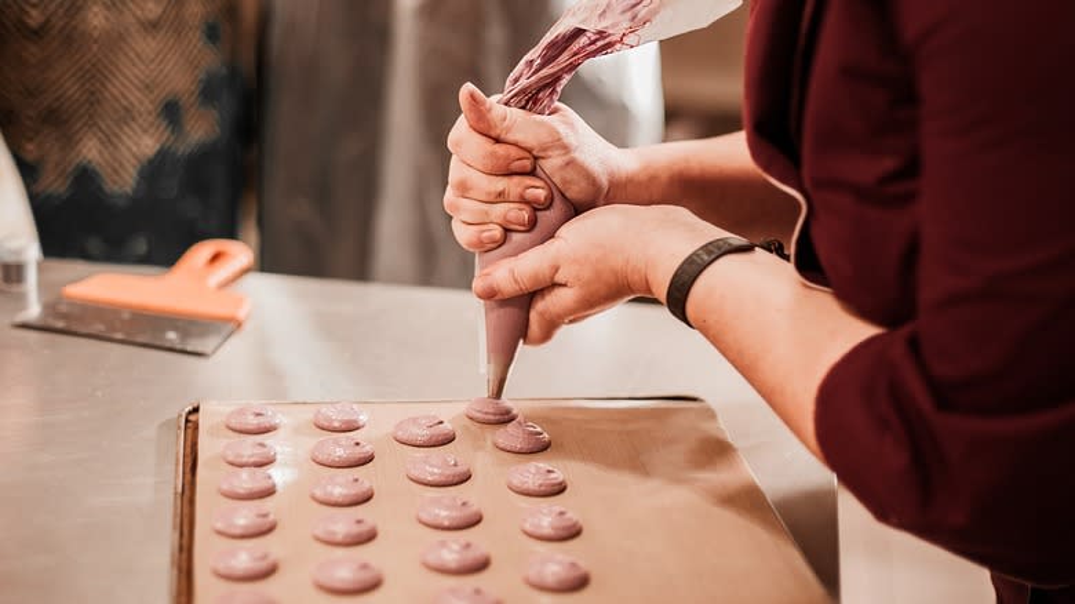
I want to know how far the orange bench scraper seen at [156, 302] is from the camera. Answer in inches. 48 inches
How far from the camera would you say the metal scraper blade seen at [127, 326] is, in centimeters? 118 centimeters
